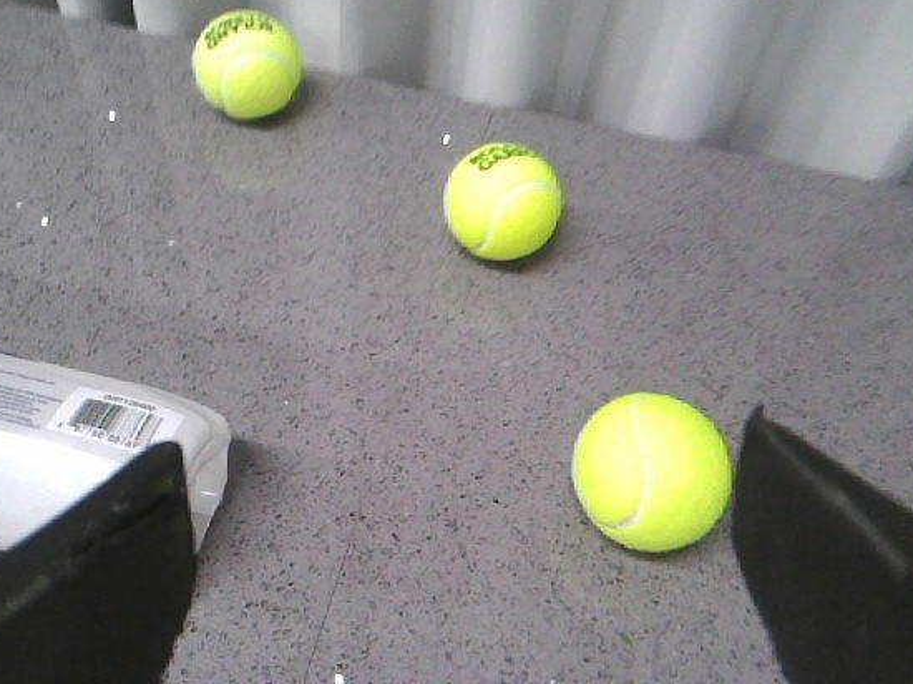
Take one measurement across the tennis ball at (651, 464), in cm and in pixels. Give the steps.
Actual size ≈ 6.5 cm
Edge pixels: (651, 394), (651, 552)
Apparent size = 552 − 394 = 158 px
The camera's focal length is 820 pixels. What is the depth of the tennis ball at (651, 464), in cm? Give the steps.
Depth = focal length × actual size ÷ apparent size = 820 × 6.5 ÷ 158 = 33.7 cm
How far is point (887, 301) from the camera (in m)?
0.492
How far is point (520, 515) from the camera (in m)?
0.373
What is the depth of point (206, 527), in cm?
34.3
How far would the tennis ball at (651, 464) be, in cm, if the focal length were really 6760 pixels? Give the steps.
Depth = focal length × actual size ÷ apparent size = 6760 × 6.5 ÷ 158 = 278.1 cm
